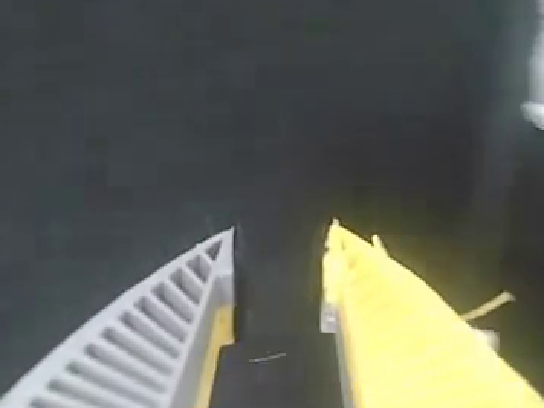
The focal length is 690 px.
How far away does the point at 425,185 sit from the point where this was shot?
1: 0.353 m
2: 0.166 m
2
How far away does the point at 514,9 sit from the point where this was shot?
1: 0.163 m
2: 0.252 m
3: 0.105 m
1
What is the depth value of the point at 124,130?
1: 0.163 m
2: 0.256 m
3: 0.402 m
1
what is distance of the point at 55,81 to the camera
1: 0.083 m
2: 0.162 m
2
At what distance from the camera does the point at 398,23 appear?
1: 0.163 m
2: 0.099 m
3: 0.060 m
1
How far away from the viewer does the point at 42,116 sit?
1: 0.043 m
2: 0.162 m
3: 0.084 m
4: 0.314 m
2
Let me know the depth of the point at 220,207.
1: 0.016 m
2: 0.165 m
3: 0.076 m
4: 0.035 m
2
